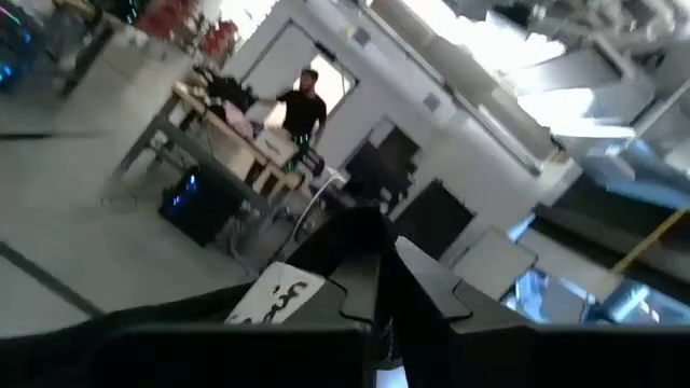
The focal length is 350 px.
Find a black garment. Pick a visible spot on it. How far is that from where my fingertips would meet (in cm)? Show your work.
Where the fingertips would meet: at (376, 253), depth ≈ 10.9 cm
Black garment: at (305, 111), depth ≈ 325.7 cm
Forward = object depth - fingertip depth = 325.7 - 10.9 = 314.8 cm
Right of the fingertips ≈ -35.4 cm
Down from the fingertips ≈ -78.9 cm
Distance = √(forward² + right² + down²) = √(314.8² + (-35.4)² + (-78.9)²) = 326.5 cm
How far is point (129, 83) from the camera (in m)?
3.71
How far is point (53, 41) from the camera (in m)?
2.60
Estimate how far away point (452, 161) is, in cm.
395.3
